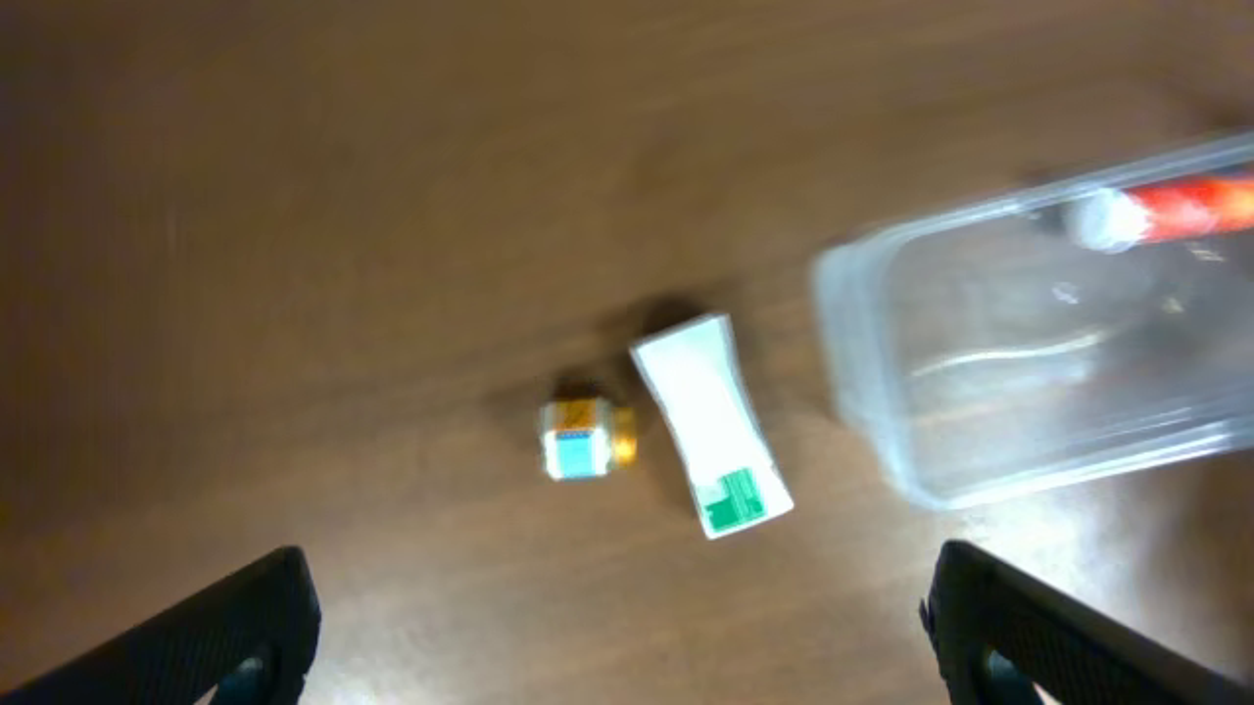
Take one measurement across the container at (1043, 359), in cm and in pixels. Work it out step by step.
Real size ≈ 18.4 cm
Edge pixels: (1027, 191), (1091, 476)
Size in the image = √((1091 − 1027)² + (476 − 191)²) = 292 px
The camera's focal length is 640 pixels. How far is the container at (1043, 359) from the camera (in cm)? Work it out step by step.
Depth = focal length × real size ÷ size in the image = 640 × 18.4 ÷ 292 = 40.3 cm
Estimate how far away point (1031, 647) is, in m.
0.072
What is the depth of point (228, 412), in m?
0.374
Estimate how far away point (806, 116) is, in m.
0.361
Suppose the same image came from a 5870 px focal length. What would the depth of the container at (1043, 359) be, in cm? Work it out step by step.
Depth = focal length × real size ÷ size in the image = 5870 × 18.4 ÷ 292 = 369.9 cm
